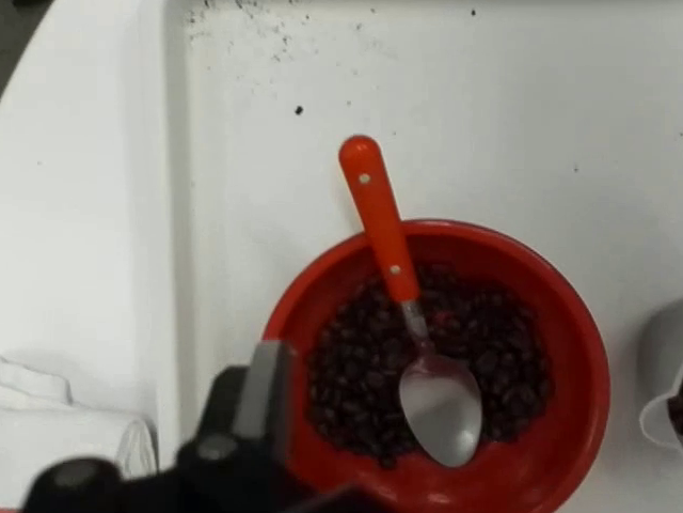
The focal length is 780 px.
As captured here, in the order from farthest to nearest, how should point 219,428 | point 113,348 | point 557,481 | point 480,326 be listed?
point 113,348 → point 480,326 → point 557,481 → point 219,428

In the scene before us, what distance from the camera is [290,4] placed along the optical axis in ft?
1.31

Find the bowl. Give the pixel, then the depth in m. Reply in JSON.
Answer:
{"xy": [580, 355], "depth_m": 0.352}

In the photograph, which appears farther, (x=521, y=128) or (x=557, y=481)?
(x=521, y=128)

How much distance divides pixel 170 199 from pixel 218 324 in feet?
0.25

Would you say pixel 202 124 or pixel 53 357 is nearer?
pixel 202 124

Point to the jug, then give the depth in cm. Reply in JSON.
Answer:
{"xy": [665, 350], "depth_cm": 35.1}

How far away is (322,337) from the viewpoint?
398 mm

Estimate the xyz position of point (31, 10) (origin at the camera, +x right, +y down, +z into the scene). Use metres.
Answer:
(-0.467, -0.371, 1.201)

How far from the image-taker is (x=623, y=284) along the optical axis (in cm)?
39.7

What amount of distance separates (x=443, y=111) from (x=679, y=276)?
0.14 metres

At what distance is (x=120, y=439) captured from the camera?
16.14 inches

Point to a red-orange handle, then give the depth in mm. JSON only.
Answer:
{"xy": [377, 212], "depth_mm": 329}

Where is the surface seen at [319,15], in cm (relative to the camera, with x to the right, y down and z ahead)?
(-1.1, -12.1, 39.9)

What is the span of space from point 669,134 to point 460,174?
0.10 m

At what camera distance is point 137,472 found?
0.41 meters

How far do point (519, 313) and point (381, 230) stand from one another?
88 mm

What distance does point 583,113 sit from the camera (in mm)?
388

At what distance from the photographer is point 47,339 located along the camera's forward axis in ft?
1.47

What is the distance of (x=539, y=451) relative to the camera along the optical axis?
14.93 inches
